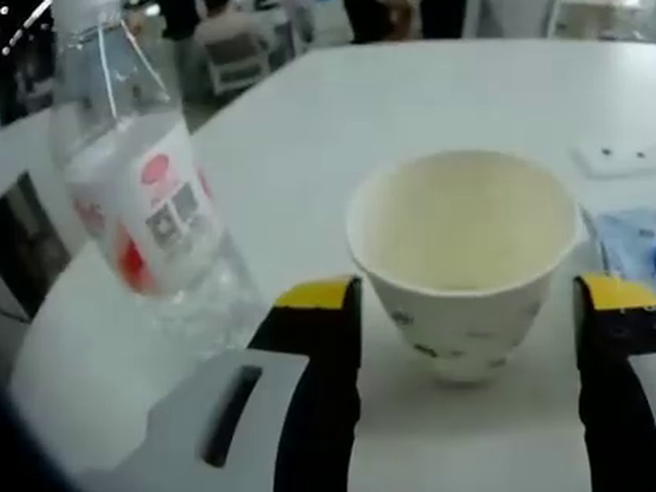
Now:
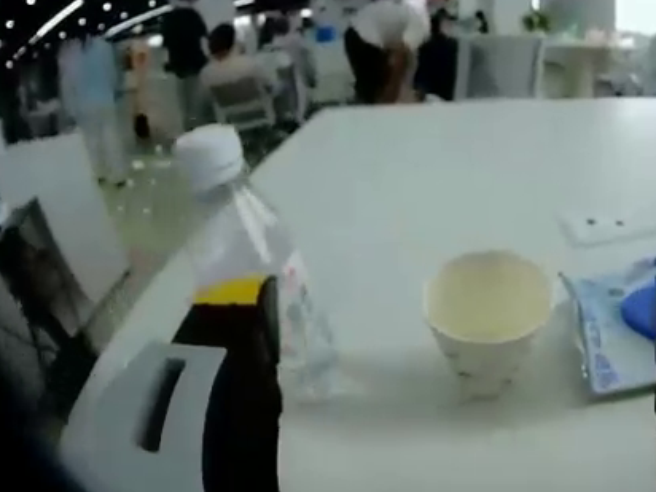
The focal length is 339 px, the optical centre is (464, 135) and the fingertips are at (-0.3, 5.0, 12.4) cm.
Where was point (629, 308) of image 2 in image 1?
out of view
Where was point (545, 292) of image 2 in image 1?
[567, 214]
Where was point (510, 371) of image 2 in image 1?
[504, 344]
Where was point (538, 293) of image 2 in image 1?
[557, 215]
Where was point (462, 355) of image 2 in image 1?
[420, 318]
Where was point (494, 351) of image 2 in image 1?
[477, 308]
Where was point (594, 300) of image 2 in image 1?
[620, 241]
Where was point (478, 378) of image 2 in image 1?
[449, 355]
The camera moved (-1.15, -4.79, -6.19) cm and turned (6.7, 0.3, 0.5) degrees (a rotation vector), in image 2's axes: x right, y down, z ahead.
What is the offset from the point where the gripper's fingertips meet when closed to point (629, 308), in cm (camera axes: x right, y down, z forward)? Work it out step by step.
In image 1: out of view, so can't triangulate
Depth by eye ≈ 20.9 cm
Right of the camera ≈ 12.5 cm
Down from the camera ≈ 13.0 cm
Offset = (right, down, depth) - fingertips = (12.5, 13.0, 20.9) - (-0.3, 5.0, 12.4) = (12.8, 8.0, 8.5) cm
Between the fingers? no
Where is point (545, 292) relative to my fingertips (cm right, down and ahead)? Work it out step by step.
In image 1: (567, 214)
Lens distortion: too large to triangulate
Depth by eye ≈ 16.1 cm
Right of the camera ≈ 4.3 cm
Down from the camera ≈ 8.3 cm
Offset = (right, down, depth) - fingertips = (4.3, 8.3, 16.1) - (-0.3, 5.0, 12.4) = (4.6, 3.3, 3.7) cm
Between the fingers? no
